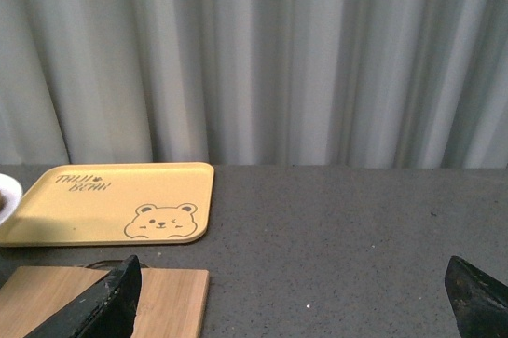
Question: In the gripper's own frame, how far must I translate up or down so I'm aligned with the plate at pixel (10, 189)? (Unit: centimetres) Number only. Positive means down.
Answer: 15.6

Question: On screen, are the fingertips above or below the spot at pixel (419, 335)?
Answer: above

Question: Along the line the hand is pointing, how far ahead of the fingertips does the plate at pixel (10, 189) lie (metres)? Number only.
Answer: 0.296

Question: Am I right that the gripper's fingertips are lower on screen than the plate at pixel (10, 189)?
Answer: yes

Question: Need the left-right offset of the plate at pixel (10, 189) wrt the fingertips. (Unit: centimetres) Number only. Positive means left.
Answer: 29.8

